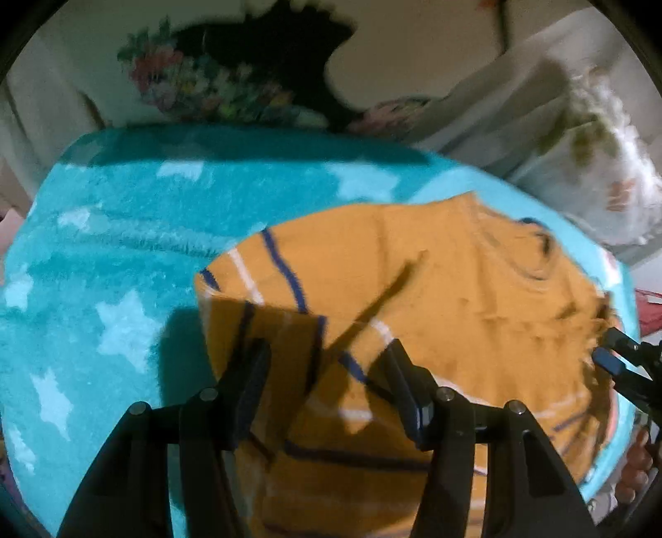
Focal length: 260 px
**Need depth of the floral cushion near <215, 79> from the camera.**
Roughly 11.1 centimetres from the viewpoint.

**Please report the distance between the lens and the small sweater near <435, 315>.**
Looks like 13.9 centimetres.

**how far is it the small sweater near <435, 315> to the floral cushion near <215, 79>**
They're about 19.9 centimetres apart.

**Give me the range from the camera to the spot at pixel <478, 262>.**
The depth is 17.1 centimetres.

**How far is it from the spot at pixel <287, 303> over to the spot at pixel <488, 207>?**
It comes to 20.1 centimetres.

**Say which is more distant from the camera: the spot at pixel <241, 433> or the spot at pixel <251, 285>.**
The spot at pixel <251, 285> is further away.

